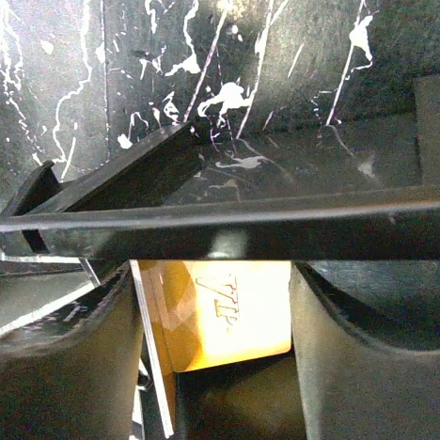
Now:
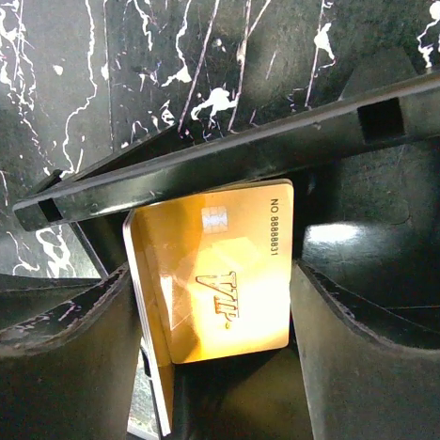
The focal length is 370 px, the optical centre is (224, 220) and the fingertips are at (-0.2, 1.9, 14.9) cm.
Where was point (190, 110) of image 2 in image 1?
[197, 105]
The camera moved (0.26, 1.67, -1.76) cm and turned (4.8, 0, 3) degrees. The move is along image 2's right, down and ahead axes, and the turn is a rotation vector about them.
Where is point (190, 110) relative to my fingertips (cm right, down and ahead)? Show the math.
Match in image 1: (197, 105)
Lens distortion: small
Corrected for the turn = (197, 105) rotated by (-4.8, 0, -3) degrees = (193, 140)
Shift in y = 140 - 110 = 30 px
Pixels from centre = 140 - 220 = -80 px
Depth = (focal length * move down - pixels from centre * move ahead) / shift = (370 * 1.67 - (-80) * (-1.76)) / 30 = (617.9 - 140.8) / 30 = 477.1 / 30 = 15.9 cm
Right of the camera = (x - centre x) * depth / focal length = (190 - 224) * 15.9 / 370 = -1.5 cm
Down from the camera = (y - centre y) * depth / focal length = (110 - 220) * 15.9 / 370 = -4.7 cm
From the fingertips = (right, down, depth) - fingertips = (-1.5, -4.7, 15.9) - (-0.2, 1.9, 14.9) = (-1.3, -6.6, 1.0) cm
Between the fingers? no
